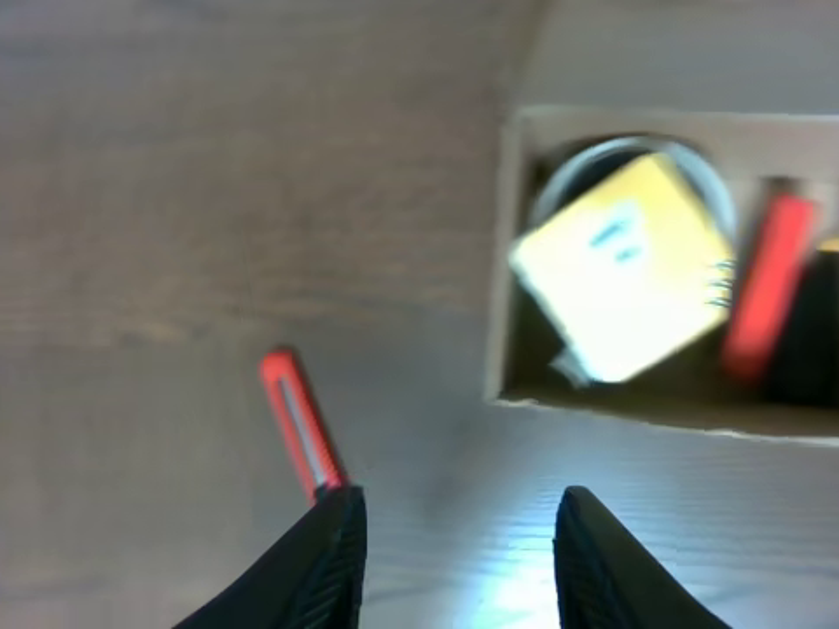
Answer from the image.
1. Quick check: the notepad wider than 10 cm? True or false?
false
2. How far does the box lie from the point of view of this shot in centimeters? Round it.
Approximately 24 cm.
